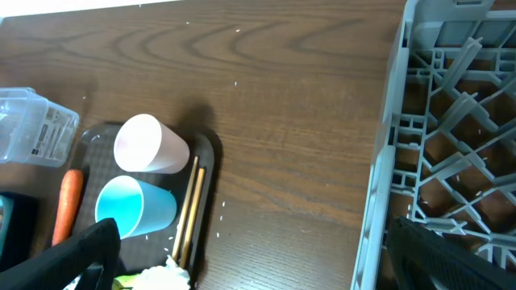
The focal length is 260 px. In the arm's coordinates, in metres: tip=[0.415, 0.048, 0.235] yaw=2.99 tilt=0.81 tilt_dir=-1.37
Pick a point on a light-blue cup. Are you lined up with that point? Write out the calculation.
Light-blue cup: at (143, 218)
Spot straight below the gripper: (326, 233)
Gap right in the picture ≈ -0.204 m
Gap up in the picture ≈ 0.015 m
Picture right, in the arm's axes = (cos(yaw), sin(yaw)) = (cos(2.99), sin(2.99)) = (-0.989, 0.151)
Picture up, in the arm's axes = (-sin(yaw), cos(yaw)) = (-0.151, -0.989)
Move = gap right * picture right + gap up * picture up = -0.204 * (-0.989, 0.151) + 0.015 * (-0.151, -0.989) = (0.199, -0.046) m
New position = tip + move = (0.415, 0.048) + (0.199, -0.046) = (0.614, 0.002) m
Distance to move = sqrt(0.199^2 + (-0.046)^2) = 0.204 m
Lined up (within 0.02 m)? 0.204 >= 0.02, so no
